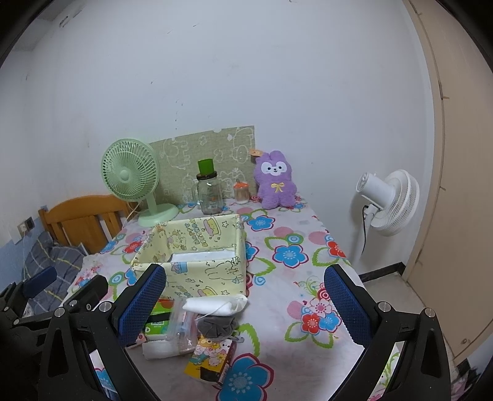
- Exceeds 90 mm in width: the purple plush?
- yes
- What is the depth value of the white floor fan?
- ~573 mm
